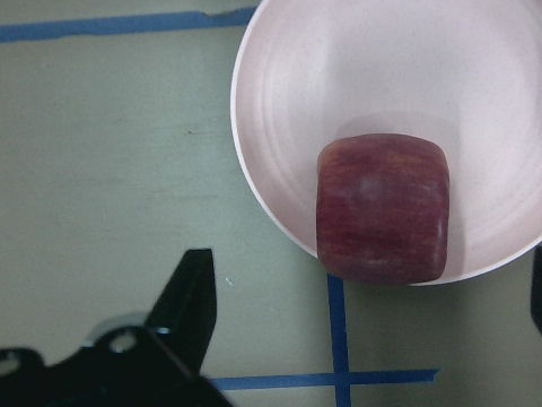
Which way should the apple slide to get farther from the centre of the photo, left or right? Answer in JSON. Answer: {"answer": "right"}
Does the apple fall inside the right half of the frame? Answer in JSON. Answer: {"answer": "yes"}
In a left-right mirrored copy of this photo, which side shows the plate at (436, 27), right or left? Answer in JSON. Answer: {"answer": "left"}
